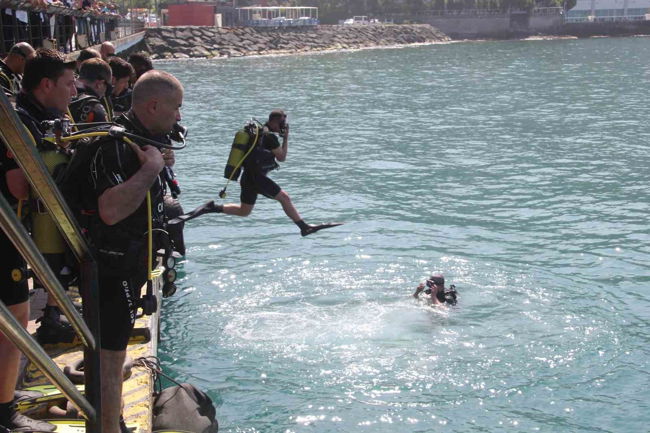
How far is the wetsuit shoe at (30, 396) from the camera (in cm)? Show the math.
Opposite edges: (13, 400), (43, 393)
Physical size across the line of sight ≈ 21.0 cm
Size in pixels = √((43 − 13)² + (400 − 393)²) = 31 px
Focal length ≈ 680 px
Distance = focal length × physical size ÷ size in pixels = 680 × 21.0 ÷ 31 = 460.6 cm
